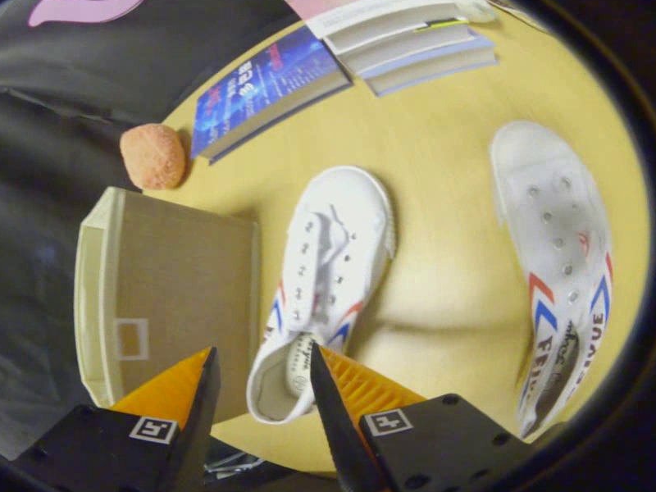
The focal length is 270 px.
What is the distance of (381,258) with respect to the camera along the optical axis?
0.594 ft

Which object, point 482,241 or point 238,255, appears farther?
point 238,255

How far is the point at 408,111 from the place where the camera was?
196 mm

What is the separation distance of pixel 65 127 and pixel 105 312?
30.60 inches

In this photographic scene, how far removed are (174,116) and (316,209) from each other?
0.529 meters

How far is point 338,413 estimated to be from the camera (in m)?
0.081

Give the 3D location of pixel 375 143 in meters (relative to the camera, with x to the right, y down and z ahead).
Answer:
(0.044, -0.099, 0.212)

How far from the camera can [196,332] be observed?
0.612ft

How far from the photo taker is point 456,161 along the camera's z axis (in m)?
0.176

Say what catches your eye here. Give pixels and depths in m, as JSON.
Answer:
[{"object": "yellow table", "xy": [446, 188], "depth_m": 0.180}, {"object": "white canvas shoe", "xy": [327, 274], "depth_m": 0.189}, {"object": "storage box", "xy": [167, 294], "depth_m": 0.167}, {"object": "round orange sponge-like ball", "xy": [152, 157], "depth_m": 0.320}, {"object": "blue book", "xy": [266, 89], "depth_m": 0.257}]

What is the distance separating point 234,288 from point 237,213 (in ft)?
0.356

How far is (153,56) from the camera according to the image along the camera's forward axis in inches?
14.32

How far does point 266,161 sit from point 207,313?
7.56 inches

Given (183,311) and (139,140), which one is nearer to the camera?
(183,311)

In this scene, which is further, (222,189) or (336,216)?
(222,189)

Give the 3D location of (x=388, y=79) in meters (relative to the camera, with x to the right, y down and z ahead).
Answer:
(0.067, -0.171, 0.199)

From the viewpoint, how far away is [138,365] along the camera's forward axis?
5.29 inches

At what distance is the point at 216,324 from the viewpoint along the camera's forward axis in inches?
8.14
